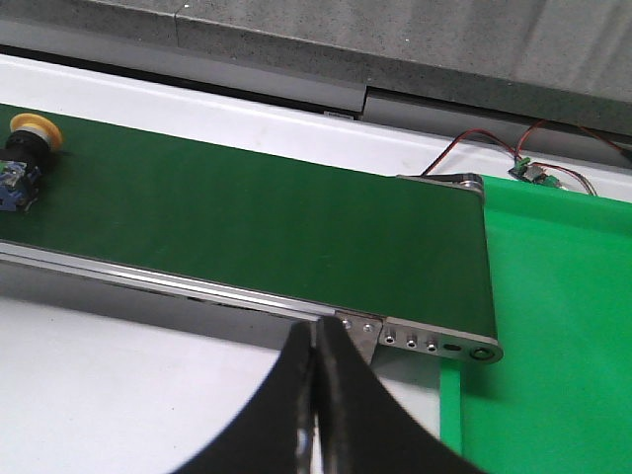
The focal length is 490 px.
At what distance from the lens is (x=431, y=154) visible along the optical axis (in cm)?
57.1

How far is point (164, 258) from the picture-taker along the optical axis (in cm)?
33.9

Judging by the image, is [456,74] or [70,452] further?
[456,74]

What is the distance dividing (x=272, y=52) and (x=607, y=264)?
0.410 metres

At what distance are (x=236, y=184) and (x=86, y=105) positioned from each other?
0.285 m

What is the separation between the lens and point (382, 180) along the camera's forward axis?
42.3cm

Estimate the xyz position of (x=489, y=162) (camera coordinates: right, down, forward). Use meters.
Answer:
(0.206, -0.074, 0.571)

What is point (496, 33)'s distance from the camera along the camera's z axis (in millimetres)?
604

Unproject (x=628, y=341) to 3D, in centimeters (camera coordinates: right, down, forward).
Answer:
(26.4, 9.7, 41.1)

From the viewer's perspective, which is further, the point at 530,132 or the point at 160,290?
the point at 530,132

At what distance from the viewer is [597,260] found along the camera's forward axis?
0.474 m

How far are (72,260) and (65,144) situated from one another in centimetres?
12.6

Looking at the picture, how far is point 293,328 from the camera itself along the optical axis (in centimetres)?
10.6

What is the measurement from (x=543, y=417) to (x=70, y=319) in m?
0.360

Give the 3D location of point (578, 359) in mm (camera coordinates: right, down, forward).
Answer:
(212, 107, 392)

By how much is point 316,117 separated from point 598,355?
0.388 meters

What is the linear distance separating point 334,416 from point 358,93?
0.549 m

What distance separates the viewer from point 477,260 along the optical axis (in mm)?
368

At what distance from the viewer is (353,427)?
70mm

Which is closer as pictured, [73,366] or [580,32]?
[73,366]

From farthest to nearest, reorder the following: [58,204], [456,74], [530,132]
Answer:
[530,132] > [456,74] > [58,204]

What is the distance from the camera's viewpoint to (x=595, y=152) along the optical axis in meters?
0.585

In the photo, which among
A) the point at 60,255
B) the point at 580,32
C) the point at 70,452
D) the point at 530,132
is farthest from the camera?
the point at 580,32
